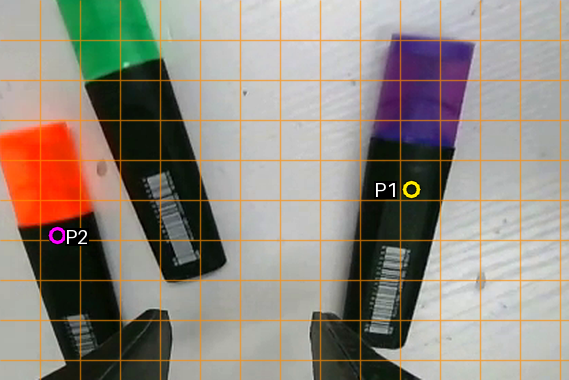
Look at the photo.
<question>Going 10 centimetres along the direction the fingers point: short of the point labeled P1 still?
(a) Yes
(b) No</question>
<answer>(b) No</answer>
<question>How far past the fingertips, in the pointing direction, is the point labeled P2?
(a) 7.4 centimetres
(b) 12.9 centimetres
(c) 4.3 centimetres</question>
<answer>(c) 4.3 centimetres</answer>
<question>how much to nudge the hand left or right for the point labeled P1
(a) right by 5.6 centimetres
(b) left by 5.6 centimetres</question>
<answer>(a) right by 5.6 centimetres</answer>
